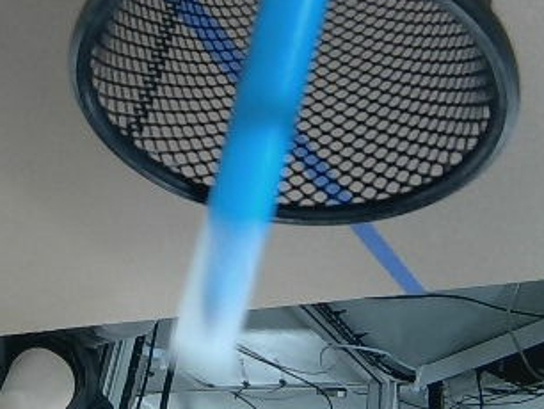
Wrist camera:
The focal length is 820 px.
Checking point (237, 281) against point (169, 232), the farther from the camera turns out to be point (169, 232).
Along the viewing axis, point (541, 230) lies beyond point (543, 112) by 65mm.
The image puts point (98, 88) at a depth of 179mm.
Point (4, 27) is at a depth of 307mm.
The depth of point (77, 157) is 377mm.
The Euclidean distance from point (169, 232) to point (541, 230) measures 177mm.
